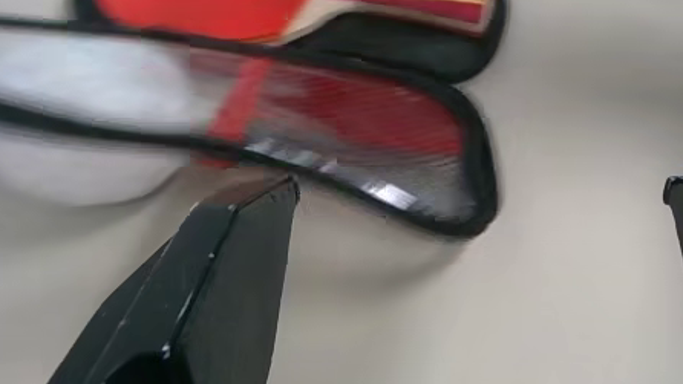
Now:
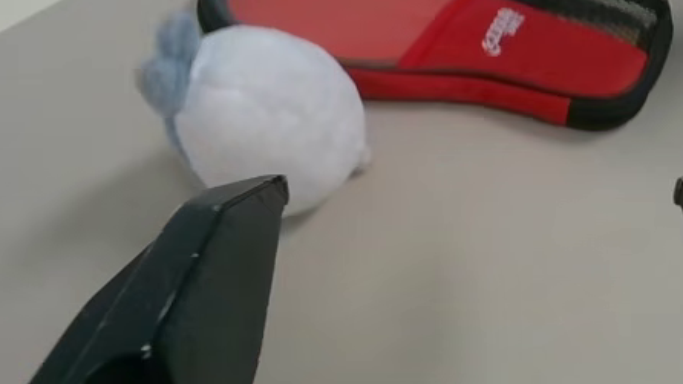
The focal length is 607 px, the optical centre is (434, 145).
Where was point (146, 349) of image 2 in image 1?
on the gripper
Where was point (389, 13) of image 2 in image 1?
out of view
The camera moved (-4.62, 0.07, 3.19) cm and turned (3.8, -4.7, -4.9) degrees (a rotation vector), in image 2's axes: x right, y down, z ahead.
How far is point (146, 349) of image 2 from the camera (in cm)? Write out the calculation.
In image 1: it moves with the camera, so can't triangulate
Estimated depth ≈ 5.8 cm
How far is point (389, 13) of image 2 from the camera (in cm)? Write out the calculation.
In image 1: out of view, so can't triangulate
Estimated depth ≈ 35.9 cm
